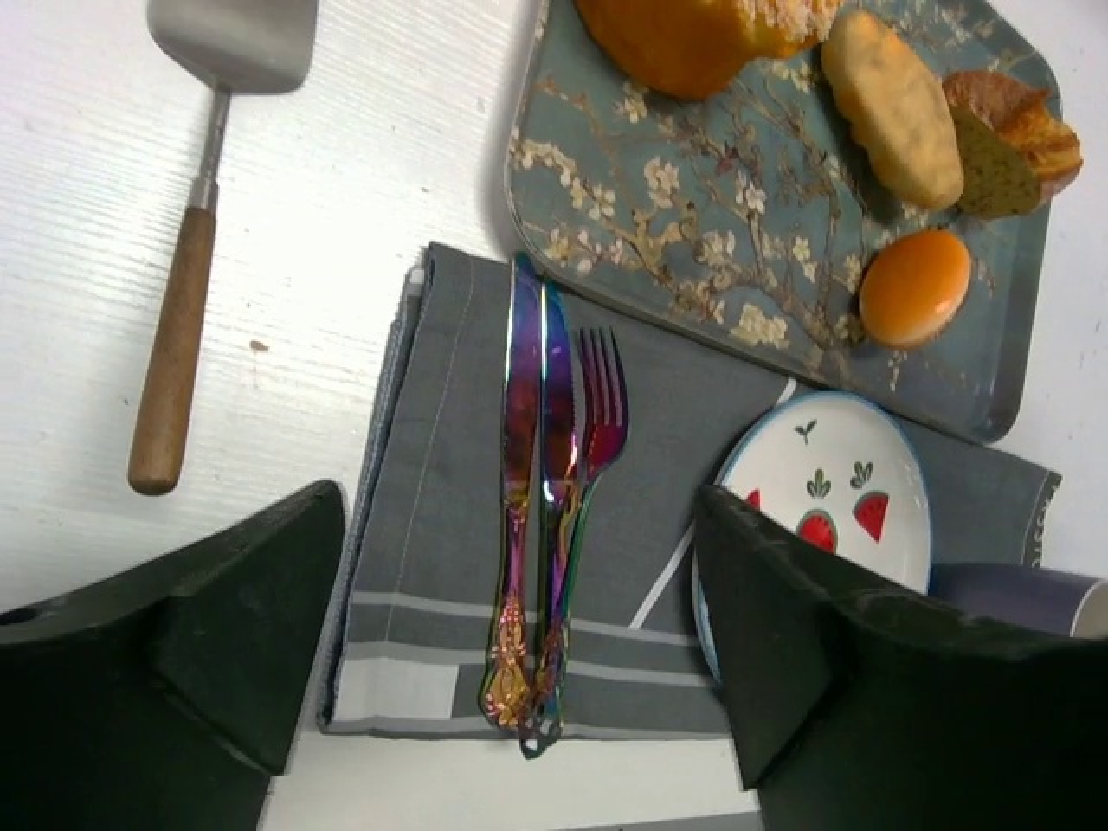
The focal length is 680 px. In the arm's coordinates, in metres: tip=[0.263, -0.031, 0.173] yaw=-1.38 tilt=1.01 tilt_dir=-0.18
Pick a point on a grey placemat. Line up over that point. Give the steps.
Grey placemat: pixel (433, 572)
Where the gripper would land: (338, 469)
Gap right in the image ≈ 0.041 m
Gap up in the image ≈ -0.046 m
Image right, in the arm's axes = (cos(yaw), sin(yaw)) = (cos(-1.38), sin(-1.38)) = (0.190, -0.982)
Image up, in the arm's axes = (-sin(yaw), cos(yaw)) = (0.982, 0.190)
Move = gap right × image right + gap up × image up = 0.041 × (0.190, -0.982) + (-0.046) × (0.982, 0.190) = (-0.037, -0.049) m
Goal = tip + move = (0.263, -0.031) + (-0.037, -0.049) = (0.226, -0.080) m
Distance to move = √((-0.037)² + (-0.049)²) = 0.061 m
Lined up before the move (within 0.02 m)? 0.061 ≥ 0.02, so no
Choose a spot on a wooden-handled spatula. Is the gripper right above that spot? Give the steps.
Wooden-handled spatula: pixel (182, 329)
Where the gripper would land: (338, 469)
Gap right in the image ≈ -0.062 m
Gap up in the image ≈ 0.048 m
Image right, in the arm's axes = (cos(yaw), sin(yaw)) = (cos(-1.38), sin(-1.38)) = (0.190, -0.982)
Image up, in the arm's axes = (-sin(yaw), cos(yaw)) = (0.982, 0.190)
Move = gap right × image right + gap up × image up = -0.062 × (0.190, -0.982) + 0.048 × (0.982, 0.190) = (0.035, 0.070) m
Goal = tip + move = (0.263, -0.031) + (0.035, 0.070) = (0.298, 0.039) m
Distance to move = √(0.035² + 0.070²) = 0.078 m
Lined up (within 0.02 m)? 0.078 ≥ 0.02, so no
